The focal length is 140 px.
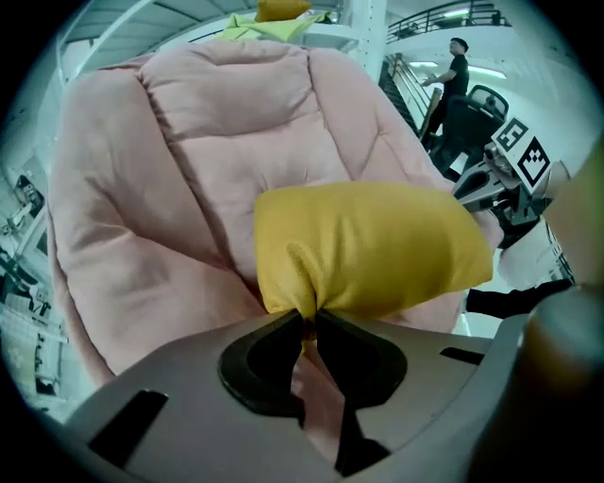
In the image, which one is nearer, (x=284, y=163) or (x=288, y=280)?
(x=288, y=280)

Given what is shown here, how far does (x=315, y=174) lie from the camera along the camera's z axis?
31.2 cm

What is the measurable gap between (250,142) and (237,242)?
0.185 meters

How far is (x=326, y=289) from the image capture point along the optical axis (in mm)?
103

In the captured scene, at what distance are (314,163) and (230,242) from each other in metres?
0.244

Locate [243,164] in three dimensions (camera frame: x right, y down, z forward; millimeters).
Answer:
(-108, -132, 219)

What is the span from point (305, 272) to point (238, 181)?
19.9cm

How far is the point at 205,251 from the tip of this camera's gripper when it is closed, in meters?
0.165

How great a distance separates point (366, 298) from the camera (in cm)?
10.9

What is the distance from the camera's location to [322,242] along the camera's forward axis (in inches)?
4.21

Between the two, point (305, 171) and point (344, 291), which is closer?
point (344, 291)

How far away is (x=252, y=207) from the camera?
0.237 metres

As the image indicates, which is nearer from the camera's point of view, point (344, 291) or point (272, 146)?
point (344, 291)

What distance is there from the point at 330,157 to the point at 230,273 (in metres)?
0.326

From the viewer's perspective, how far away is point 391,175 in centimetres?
29.2

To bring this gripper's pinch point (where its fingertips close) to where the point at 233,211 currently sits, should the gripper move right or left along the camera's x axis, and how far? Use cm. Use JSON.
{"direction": "left", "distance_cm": 12.6}

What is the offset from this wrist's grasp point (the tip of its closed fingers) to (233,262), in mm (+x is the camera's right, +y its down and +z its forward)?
(-128, -17, 109)

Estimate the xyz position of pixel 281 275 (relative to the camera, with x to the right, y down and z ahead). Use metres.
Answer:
(-0.019, 0.027, 0.104)

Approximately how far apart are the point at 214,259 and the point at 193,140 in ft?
0.625

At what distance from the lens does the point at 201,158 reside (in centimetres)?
17.2

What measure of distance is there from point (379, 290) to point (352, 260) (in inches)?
1.47

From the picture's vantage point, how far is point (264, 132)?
0.240 m

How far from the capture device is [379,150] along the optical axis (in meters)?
0.294

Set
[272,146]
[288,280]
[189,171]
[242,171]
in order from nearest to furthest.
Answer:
[288,280], [189,171], [242,171], [272,146]

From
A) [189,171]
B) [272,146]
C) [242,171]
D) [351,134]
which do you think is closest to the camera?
[189,171]

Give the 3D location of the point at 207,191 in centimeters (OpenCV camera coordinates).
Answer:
(-15.1, -7.6, 18.5)
